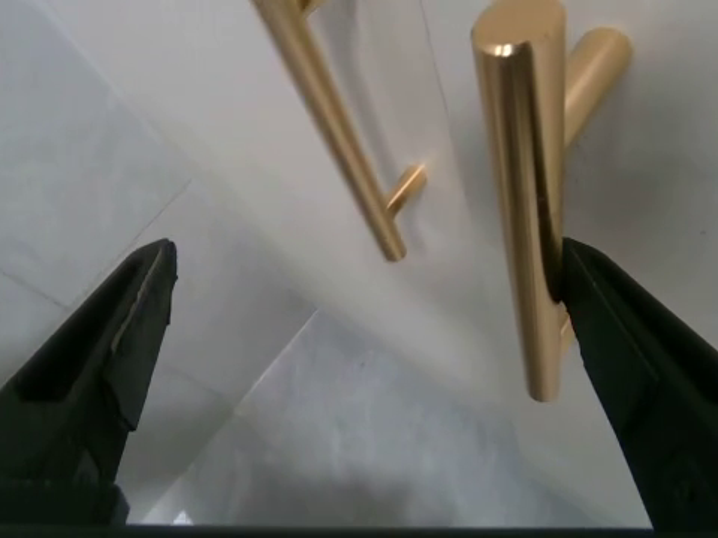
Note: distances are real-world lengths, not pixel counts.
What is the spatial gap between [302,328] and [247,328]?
12.4cm

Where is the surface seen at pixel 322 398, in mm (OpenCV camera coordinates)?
(-63, 215, 811)

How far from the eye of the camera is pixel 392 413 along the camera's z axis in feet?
2.500

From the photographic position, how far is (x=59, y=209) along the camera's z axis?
50.6 centimetres

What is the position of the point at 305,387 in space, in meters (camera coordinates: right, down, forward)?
(-0.093, 0.203, 0.831)

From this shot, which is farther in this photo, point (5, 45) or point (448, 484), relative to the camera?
point (448, 484)

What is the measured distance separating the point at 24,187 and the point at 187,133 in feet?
0.584

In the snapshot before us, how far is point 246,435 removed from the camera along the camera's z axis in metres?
0.835

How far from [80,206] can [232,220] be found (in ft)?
0.662

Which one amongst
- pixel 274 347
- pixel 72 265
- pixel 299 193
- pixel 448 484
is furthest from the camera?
pixel 274 347

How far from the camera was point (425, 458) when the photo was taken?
28.15 inches

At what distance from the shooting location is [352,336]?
0.846 m

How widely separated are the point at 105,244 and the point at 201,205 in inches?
4.97

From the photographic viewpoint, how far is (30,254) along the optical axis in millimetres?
506

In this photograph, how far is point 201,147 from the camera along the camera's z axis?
482mm

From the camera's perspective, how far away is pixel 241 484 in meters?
0.801

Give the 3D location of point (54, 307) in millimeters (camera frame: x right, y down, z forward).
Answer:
(-360, 45, 551)

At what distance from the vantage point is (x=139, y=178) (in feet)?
1.804

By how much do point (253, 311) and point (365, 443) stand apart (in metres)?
0.270

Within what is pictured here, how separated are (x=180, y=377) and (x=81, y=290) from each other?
226 mm

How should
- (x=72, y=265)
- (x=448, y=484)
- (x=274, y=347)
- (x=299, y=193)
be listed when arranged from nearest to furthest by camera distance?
(x=299, y=193), (x=72, y=265), (x=448, y=484), (x=274, y=347)

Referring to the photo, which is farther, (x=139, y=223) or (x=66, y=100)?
(x=139, y=223)

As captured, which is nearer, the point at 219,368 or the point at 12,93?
the point at 12,93
